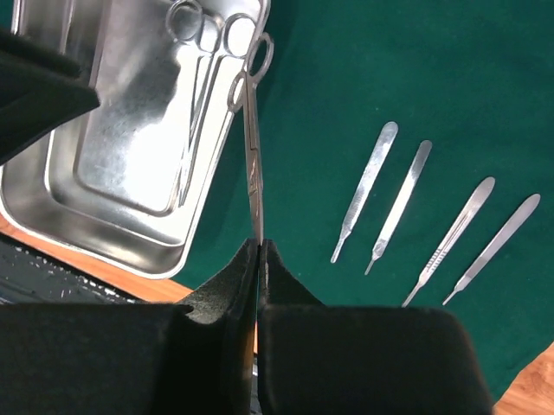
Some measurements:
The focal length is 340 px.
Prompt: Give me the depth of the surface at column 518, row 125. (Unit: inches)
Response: Roughly 10.0 inches

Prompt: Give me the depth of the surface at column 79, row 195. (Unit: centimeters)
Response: Roughly 30.2 centimeters

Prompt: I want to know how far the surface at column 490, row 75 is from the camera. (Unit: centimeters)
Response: Roughly 24.7 centimeters

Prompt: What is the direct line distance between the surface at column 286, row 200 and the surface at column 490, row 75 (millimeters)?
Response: Roughly 180 millimeters

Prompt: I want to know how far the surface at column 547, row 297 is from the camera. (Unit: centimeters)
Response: Roughly 29.5 centimeters

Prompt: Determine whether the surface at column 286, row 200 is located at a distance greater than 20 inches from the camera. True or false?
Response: False

